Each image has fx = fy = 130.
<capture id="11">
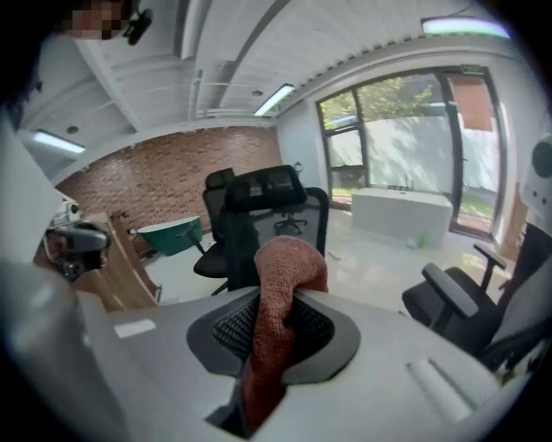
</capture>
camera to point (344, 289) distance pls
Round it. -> 3 ft.
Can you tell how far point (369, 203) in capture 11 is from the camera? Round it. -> 6 ft.
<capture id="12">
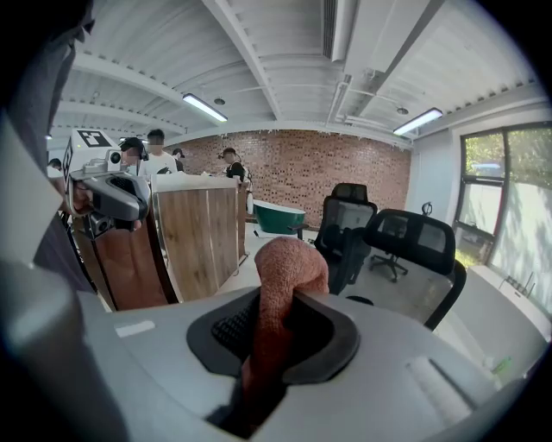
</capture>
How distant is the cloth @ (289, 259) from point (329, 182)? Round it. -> 10 ft.
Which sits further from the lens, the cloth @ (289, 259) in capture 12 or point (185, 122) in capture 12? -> Point (185, 122) in capture 12.
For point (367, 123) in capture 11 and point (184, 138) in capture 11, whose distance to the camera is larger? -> Point (184, 138) in capture 11.
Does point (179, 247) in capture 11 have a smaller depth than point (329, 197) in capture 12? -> No.
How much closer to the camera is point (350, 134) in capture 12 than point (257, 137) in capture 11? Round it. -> 2 ft.
